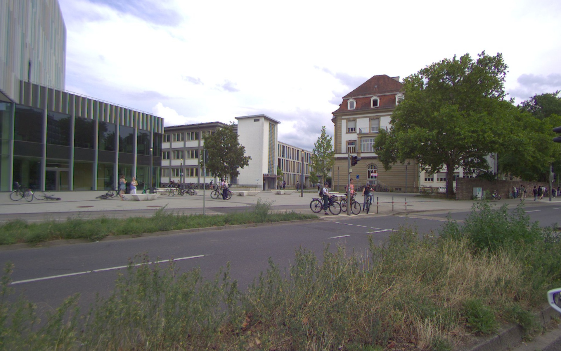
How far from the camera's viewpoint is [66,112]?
30353mm

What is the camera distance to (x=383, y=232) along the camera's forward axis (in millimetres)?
9140

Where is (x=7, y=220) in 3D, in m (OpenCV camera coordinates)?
(-8.30, 1.26, 8.67)

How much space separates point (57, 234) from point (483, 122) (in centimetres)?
3641

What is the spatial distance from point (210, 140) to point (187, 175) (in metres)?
33.2

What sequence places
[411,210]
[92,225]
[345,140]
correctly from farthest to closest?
[345,140] → [411,210] → [92,225]

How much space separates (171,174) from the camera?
54575mm

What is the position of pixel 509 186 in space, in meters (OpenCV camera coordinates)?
(29.18, 1.05, 37.01)

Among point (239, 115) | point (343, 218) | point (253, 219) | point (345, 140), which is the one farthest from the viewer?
point (345, 140)

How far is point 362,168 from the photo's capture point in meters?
51.9

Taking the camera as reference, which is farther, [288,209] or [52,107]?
[52,107]

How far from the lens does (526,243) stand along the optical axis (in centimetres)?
431

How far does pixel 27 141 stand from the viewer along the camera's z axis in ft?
89.5

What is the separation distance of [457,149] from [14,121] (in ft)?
153

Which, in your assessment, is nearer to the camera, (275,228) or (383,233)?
(383,233)

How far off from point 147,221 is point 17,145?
1055 inches

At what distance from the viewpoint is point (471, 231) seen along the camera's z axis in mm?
4666

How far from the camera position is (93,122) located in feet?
107

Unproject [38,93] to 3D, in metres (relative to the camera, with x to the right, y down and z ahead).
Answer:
(-23.75, -7.88, 27.96)

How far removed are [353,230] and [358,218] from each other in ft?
12.3

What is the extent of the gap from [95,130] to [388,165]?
123ft

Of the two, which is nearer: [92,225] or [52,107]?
[92,225]

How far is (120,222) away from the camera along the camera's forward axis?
939 centimetres
